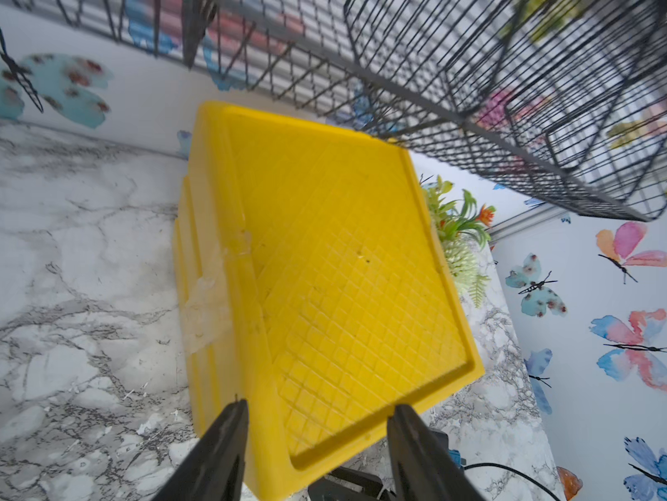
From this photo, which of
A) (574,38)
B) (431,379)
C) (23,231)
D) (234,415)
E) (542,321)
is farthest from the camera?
(542,321)

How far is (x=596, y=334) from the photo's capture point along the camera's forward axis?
61.7 cm

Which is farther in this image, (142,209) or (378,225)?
(142,209)

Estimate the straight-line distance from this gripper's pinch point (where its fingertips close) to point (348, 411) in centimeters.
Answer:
6.9

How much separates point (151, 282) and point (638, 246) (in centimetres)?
83.8

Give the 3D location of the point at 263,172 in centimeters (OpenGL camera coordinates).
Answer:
(-4.4, 4.5, -17.3)

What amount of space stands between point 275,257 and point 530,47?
0.32m

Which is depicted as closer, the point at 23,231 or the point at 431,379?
the point at 431,379

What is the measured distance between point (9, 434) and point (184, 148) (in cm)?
31.8

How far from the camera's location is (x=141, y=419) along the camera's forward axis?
0.27 metres

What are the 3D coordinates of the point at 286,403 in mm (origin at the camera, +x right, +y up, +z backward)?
(-24, -72, -138)

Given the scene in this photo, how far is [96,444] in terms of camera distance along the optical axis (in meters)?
0.24

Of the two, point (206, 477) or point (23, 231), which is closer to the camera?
point (206, 477)

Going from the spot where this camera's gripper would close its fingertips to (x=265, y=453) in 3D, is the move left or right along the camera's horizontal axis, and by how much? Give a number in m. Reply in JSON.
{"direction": "left", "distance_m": 0.025}

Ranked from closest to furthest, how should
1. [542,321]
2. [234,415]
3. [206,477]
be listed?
[206,477]
[234,415]
[542,321]

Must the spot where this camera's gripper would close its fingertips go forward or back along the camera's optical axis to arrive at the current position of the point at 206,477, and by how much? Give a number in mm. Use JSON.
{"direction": "back", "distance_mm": 33}

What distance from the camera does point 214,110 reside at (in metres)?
0.17

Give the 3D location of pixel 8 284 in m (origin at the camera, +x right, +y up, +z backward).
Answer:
(-0.308, -0.030, -0.244)

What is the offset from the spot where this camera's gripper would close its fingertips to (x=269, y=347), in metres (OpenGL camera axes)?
(-0.027, 0.006, -0.046)

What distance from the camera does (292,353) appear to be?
0.15 metres

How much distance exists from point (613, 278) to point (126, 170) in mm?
877

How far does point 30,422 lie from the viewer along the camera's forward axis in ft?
0.74

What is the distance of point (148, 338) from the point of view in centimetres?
29.2

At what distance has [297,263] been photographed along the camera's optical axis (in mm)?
166

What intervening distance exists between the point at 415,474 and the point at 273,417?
0.08 metres

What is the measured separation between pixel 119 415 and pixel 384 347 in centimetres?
27.1

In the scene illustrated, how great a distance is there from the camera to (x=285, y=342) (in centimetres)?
14.6
